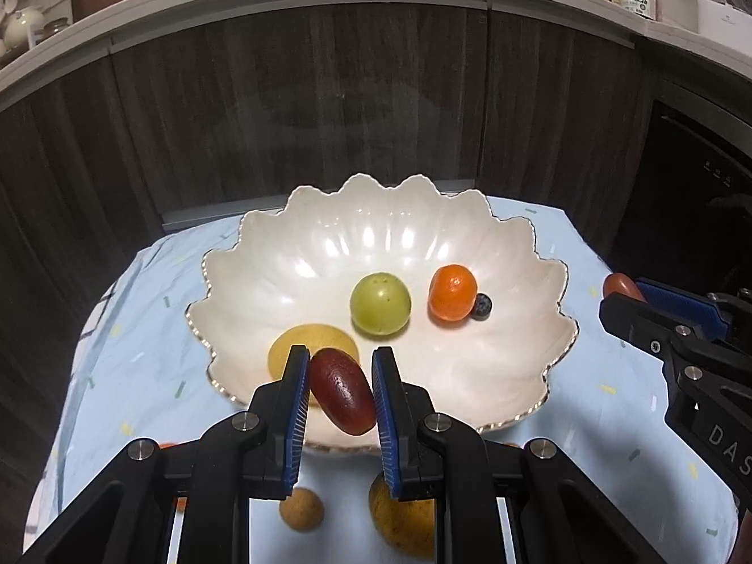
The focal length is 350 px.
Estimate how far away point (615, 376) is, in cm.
21.2
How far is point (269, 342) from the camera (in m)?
0.270
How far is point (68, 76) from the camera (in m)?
0.376
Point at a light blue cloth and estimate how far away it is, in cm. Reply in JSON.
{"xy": [138, 380], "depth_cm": 25.0}
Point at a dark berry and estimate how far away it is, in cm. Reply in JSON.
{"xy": [481, 308], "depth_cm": 27.2}
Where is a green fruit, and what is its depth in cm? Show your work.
Position in the image: (380, 298)
Endpoints: (380, 272), (380, 335)
Size in the image = 335 - 272 = 63 px
Actual size ≈ 4.8 cm
Depth = focal length · actual size / size in the image = 350 · 4.8 / 63 = 26.7 cm
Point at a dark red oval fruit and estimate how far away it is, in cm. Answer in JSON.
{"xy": [339, 388], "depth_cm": 10.7}
